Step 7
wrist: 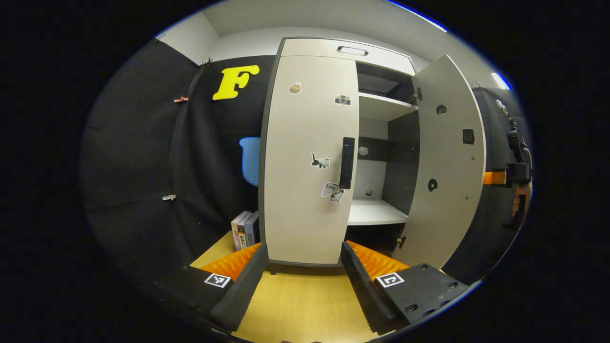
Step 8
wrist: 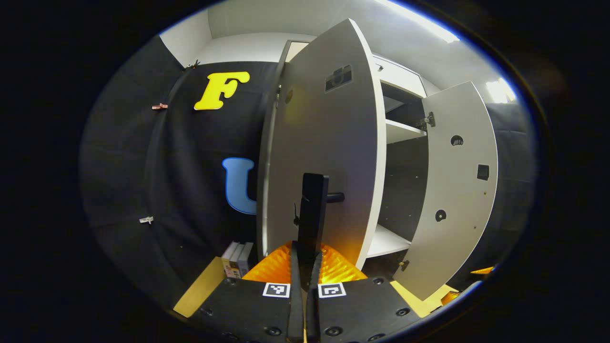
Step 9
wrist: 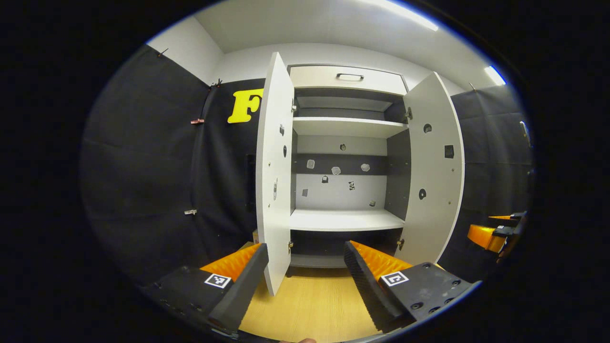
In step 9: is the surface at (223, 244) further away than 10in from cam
yep
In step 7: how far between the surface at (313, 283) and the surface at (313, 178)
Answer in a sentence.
The distance is about 19.5in.
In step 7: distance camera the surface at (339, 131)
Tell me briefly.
Looks like 15.8in.
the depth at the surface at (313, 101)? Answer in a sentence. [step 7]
It's roughly 15.5in from the lens.
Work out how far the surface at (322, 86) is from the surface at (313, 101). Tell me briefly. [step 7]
Somewhere around 2.7in.
